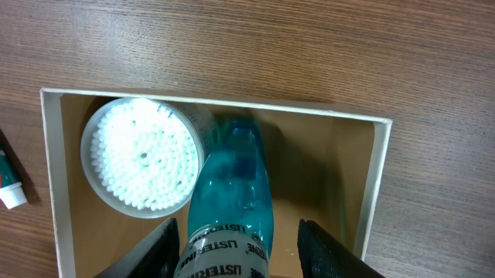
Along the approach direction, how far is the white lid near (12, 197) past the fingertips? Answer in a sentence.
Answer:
Along the tool axis, the white lid near (12, 197) sits beyond the tool tip by 13.3 cm.
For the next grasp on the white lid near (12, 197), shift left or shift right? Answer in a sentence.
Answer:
To reach the white lid near (12, 197), the hand has to go left.
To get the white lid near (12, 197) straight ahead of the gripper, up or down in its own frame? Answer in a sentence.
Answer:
In the tool frame, pointing straight at the white lid near (12, 197) requires the gripper to move down.
